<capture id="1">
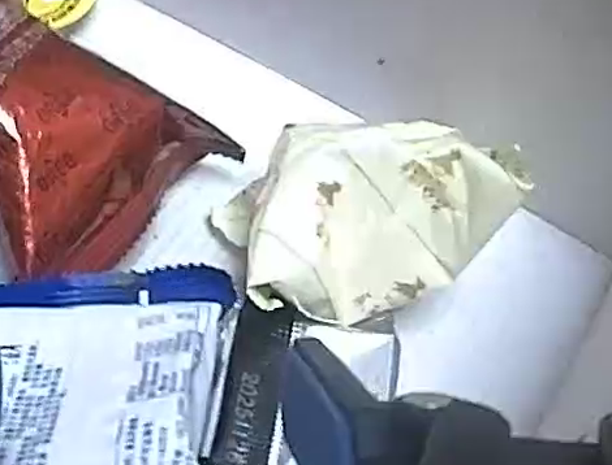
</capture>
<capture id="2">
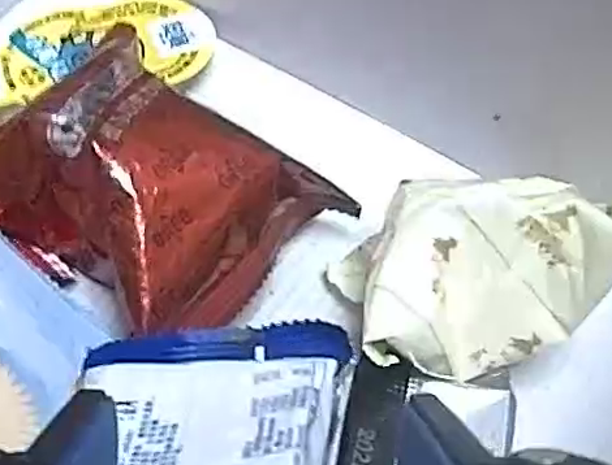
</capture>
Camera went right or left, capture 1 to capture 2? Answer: Left.
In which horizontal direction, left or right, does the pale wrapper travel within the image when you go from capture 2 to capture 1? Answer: Left.
